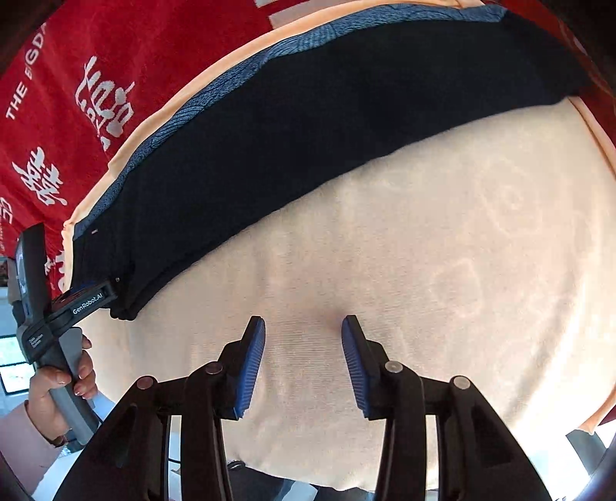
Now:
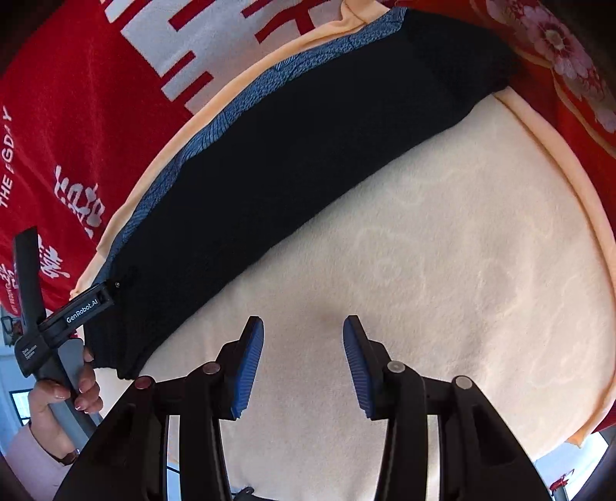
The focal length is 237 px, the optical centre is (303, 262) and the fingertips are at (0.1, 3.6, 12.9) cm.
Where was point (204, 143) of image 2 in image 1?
[300, 46]
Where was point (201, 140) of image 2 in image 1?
[296, 42]
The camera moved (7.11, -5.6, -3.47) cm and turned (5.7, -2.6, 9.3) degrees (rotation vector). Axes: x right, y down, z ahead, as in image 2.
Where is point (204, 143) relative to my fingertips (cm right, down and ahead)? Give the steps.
Match in image 1: (300, 46)
Lens distortion: too large to triangulate
Depth: about 18.8 cm
Right of the camera: about -9.4 cm
Down from the camera: about -11.2 cm
Offset = (right, down, depth) - fingertips = (-9.4, -11.2, 18.8) - (0.1, 3.6, 12.9) = (-9.5, -14.8, 5.9) cm
Would closing now pinch that exact spot? no
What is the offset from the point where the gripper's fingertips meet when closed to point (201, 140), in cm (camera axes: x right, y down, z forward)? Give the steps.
Match in image 1: (296, 42)
Lens distortion: too large to triangulate
Depth: about 18.9 cm
Right of the camera: about -9.8 cm
Down from the camera: about -11.8 cm
Offset = (right, down, depth) - fingertips = (-9.8, -11.8, 18.9) - (0.1, 3.6, 12.9) = (-9.9, -15.4, 6.0) cm
Would closing now pinch that exact spot? no
